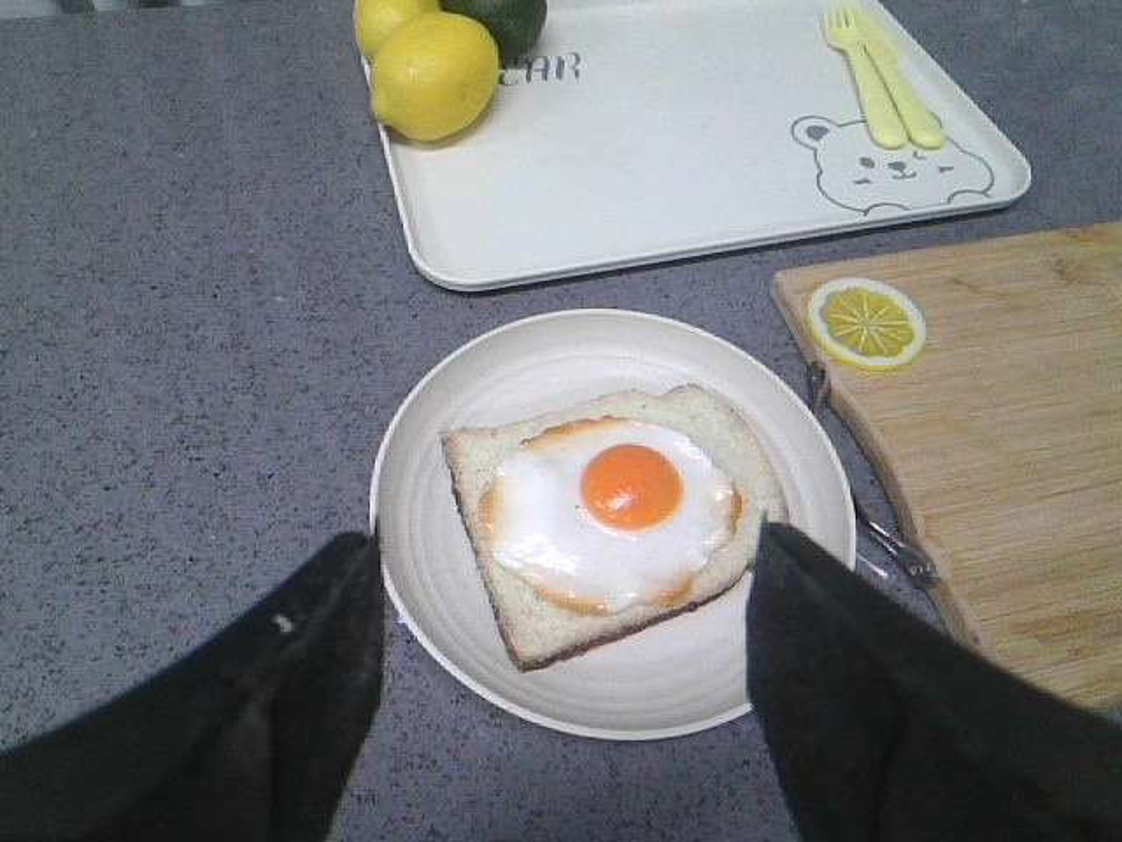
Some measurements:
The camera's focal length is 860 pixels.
Width of the bread please. Measure in meters.
0.132

